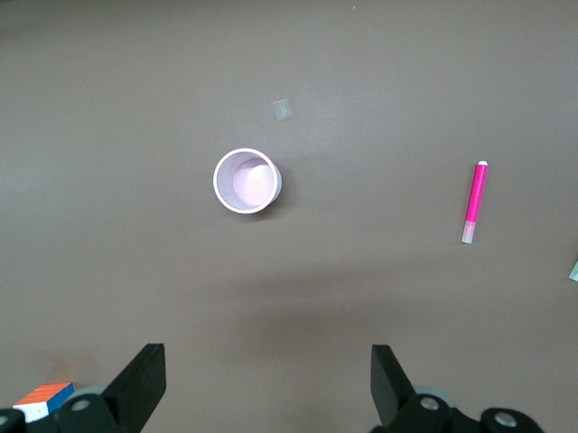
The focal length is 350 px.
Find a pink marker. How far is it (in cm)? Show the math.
Position in the image: (476, 194)
Endpoints: (467, 243), (482, 161)
Apparent size = sqrt((482 - 467)^2 + (243 - 161)^2) = 83 px
True size: about 13.2 cm
Distance = focal length * true size / apparent size = 350 * 13.2 / 83 = 55.7 cm
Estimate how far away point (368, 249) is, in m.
0.574
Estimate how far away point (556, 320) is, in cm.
56.6
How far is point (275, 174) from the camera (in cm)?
48.0
